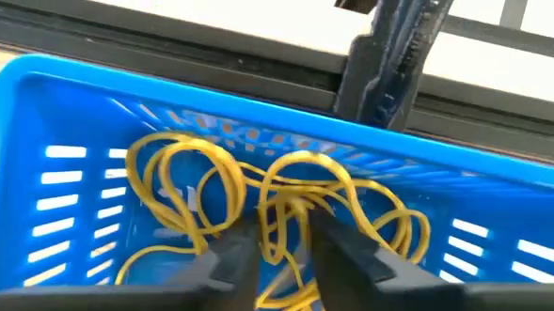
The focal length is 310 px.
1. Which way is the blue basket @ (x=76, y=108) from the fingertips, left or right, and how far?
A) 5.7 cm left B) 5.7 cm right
A
